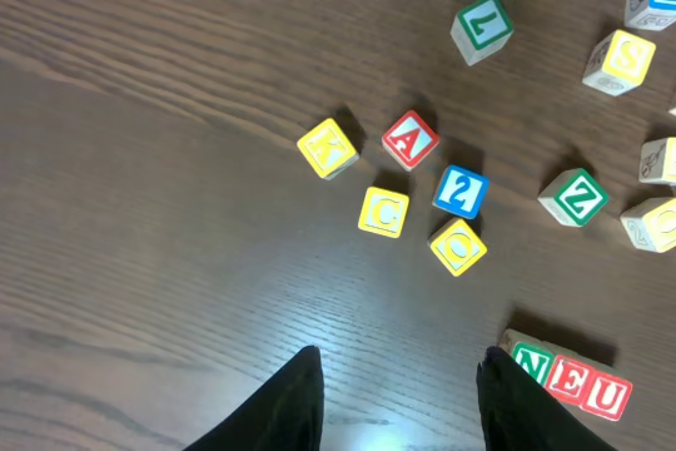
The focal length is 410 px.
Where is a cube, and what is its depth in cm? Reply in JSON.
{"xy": [409, 139], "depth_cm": 27.6}
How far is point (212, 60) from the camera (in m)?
0.301
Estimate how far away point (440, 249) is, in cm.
28.0
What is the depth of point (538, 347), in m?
0.287
